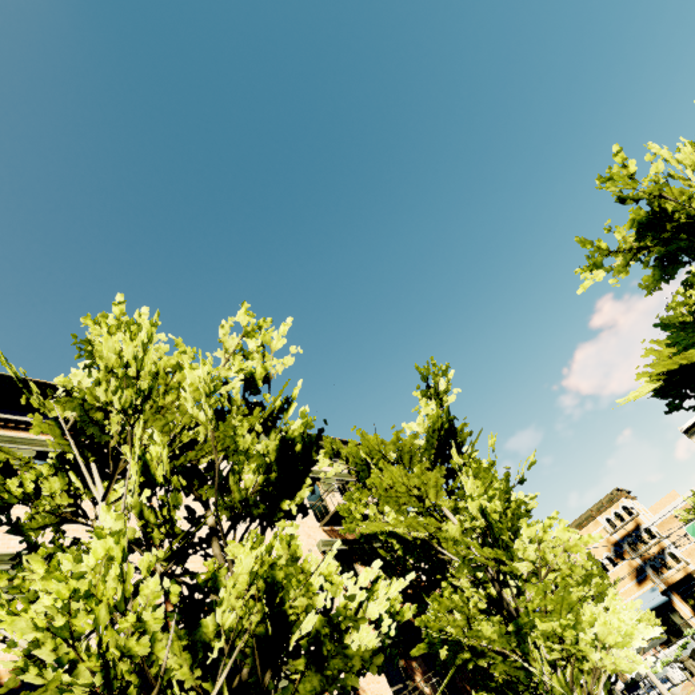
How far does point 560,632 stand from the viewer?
767 centimetres

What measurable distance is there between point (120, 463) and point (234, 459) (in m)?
1.87

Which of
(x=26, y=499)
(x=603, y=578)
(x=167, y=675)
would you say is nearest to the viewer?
(x=167, y=675)

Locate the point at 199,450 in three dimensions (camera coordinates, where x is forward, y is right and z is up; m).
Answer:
(6.86, -2.44, -1.72)

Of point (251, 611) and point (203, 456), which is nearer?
point (251, 611)

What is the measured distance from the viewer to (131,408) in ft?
15.6

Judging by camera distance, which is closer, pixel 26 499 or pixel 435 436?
pixel 26 499

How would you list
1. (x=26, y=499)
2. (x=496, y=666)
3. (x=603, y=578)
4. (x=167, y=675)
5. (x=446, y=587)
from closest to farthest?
(x=167, y=675) → (x=26, y=499) → (x=496, y=666) → (x=446, y=587) → (x=603, y=578)

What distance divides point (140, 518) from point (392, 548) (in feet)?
28.1

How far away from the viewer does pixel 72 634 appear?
117 inches

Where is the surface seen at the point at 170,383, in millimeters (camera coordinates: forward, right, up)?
(7034, -2959, -639)

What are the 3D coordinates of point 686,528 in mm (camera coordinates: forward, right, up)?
(14445, 11690, -6349)

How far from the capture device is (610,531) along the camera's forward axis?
4102cm

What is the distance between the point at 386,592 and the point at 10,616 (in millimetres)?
4182

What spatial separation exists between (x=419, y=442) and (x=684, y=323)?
689 centimetres

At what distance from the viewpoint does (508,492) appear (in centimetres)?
1118

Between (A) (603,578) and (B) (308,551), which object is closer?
(B) (308,551)

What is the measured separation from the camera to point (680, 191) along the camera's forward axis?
888cm

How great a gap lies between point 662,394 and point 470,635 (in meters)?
11.8

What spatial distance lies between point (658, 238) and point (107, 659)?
11275mm

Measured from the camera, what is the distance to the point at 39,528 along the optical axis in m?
5.83

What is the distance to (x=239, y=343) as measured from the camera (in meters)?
8.34

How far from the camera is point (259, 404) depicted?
26.7 ft
